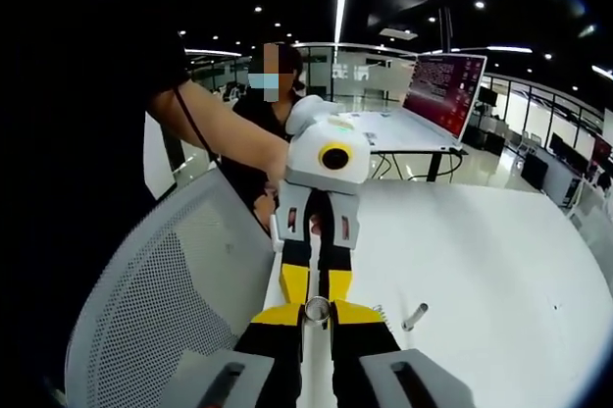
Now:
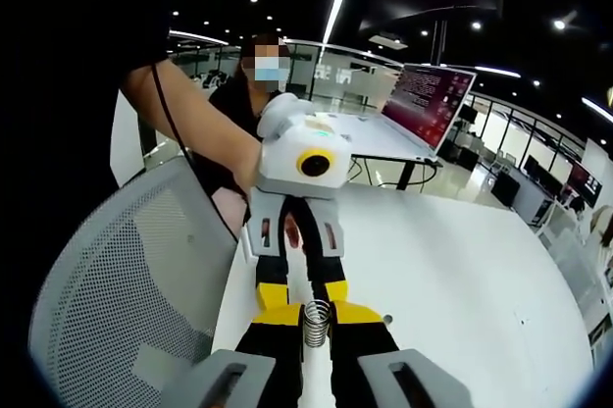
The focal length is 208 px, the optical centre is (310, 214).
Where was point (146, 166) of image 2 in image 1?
[177, 181]
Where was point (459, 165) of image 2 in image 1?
[487, 150]
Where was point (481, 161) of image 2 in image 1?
[507, 144]
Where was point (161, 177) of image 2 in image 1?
[196, 191]
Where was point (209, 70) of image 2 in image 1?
[227, 82]
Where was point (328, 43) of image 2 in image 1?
[340, 42]
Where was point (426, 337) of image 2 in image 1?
[461, 329]
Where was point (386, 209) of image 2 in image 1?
[418, 203]
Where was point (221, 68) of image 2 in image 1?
[238, 79]
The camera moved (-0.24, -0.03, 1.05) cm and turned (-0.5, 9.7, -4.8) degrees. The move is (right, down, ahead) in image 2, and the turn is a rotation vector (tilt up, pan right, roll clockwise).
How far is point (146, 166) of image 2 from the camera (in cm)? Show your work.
In image 1: (177, 181)
Lens distortion: too large to triangulate
Depth by eye ~ 181.2 cm
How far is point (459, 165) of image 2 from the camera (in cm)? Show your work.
In image 1: (487, 150)
Lens distortion: too large to triangulate
Depth by eye ~ 392.9 cm
